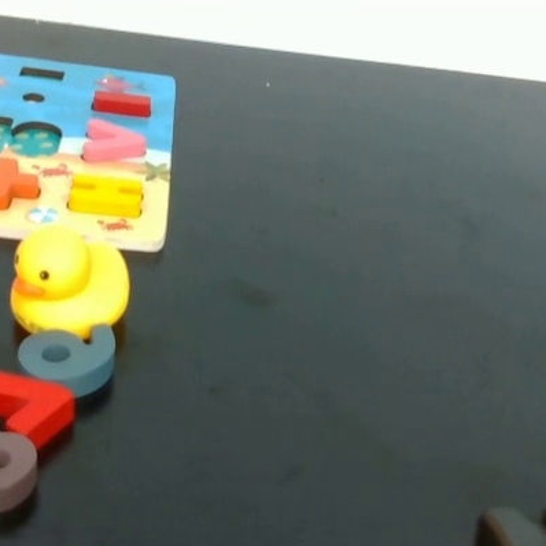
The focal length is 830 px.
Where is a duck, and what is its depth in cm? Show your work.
Location: (70, 281)
Endpoints: (16, 275), (130, 290)
Apparent span = √((130 - 16)² + (290 - 275)²) = 115 px
Real span ≈ 4.0 cm
Depth = focal length · real span / apparent span = 830 · 4.0 / 115 = 28.9 cm
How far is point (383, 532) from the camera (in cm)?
24.2
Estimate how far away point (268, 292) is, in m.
0.319
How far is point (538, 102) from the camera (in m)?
0.479
